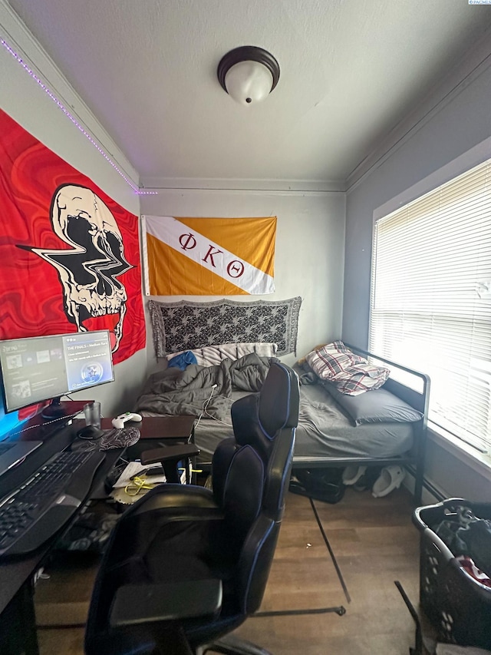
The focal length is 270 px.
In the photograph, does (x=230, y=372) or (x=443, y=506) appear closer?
(x=443, y=506)

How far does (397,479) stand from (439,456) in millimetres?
351

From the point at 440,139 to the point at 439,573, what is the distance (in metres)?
2.31

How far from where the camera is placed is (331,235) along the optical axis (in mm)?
3146

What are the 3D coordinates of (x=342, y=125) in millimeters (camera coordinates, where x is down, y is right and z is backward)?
(-1537, 739, -2057)

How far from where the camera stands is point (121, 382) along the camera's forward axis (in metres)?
2.46

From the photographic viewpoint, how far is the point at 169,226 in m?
3.00

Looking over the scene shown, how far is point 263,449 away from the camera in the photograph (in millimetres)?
956

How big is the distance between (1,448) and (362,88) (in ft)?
8.88

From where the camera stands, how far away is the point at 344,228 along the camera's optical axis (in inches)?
124

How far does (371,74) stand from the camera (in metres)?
1.59

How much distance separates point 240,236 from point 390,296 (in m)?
1.67

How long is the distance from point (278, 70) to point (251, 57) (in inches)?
7.3

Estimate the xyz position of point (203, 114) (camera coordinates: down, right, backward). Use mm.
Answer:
(-1520, -298, -1924)

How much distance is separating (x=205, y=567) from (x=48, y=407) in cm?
109

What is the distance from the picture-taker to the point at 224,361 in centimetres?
273

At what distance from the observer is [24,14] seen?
127 cm

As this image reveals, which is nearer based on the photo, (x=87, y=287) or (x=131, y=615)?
(x=131, y=615)

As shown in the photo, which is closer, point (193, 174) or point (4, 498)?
point (4, 498)

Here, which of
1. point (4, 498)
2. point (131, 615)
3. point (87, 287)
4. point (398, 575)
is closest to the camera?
point (131, 615)

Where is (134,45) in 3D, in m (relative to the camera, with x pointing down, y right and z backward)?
(-1.47, -0.58, -1.41)

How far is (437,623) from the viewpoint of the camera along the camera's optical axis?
1104mm

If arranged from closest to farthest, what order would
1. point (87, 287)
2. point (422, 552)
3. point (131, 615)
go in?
point (131, 615), point (422, 552), point (87, 287)
